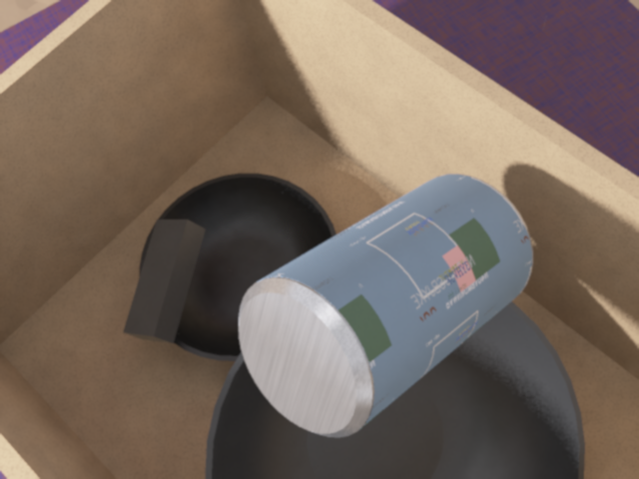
**Question:** the camera and the can located at (382,302) less than 5 inches apart?
**Answer:** No.

**Question:** How much is the distance from point (261,457) to point (240,470) (inches)?
**Answer:** 0.6

**Question:** Using depth, how far is the can located at (382,302) from the block located at (165,280) (inches)?
**Answer:** 8.3

**Question:** Depth estimate for point (261,457), please. Report lengths in inches.
**Answer:** 17.4

**Question:** Depth to the block located at (165,280), please. Report lengths in inches.
**Answer:** 19.0

**Question:** How much more depth does point (198,419) have than point (240,470) (inches)?
**Answer:** 2.8

